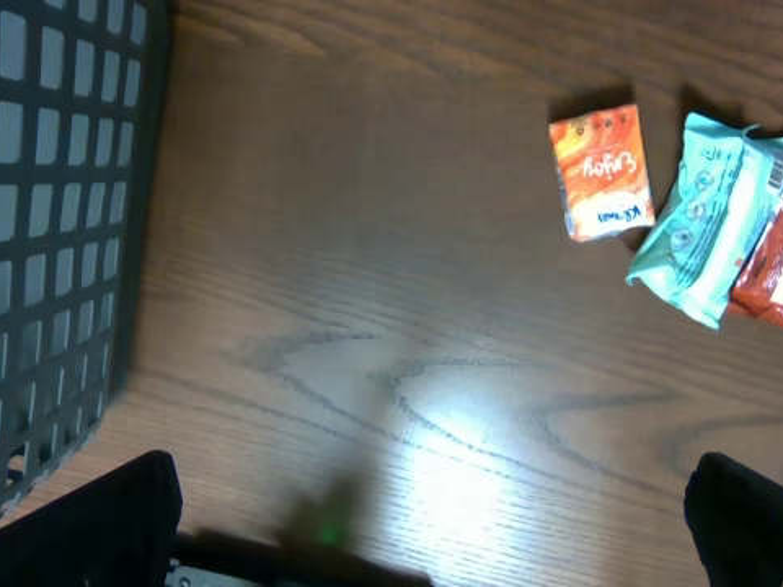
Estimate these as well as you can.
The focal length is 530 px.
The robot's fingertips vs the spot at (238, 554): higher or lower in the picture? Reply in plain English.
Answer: In the picture, the robot's fingertips appear higher than the spot at (238, 554).
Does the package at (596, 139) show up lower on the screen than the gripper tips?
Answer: No.
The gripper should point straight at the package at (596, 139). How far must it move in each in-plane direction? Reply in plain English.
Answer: Roughly 9.8 cm to the right and 1.7 cm up.
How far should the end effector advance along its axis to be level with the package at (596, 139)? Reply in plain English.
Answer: The package at (596, 139): 25.2 cm.
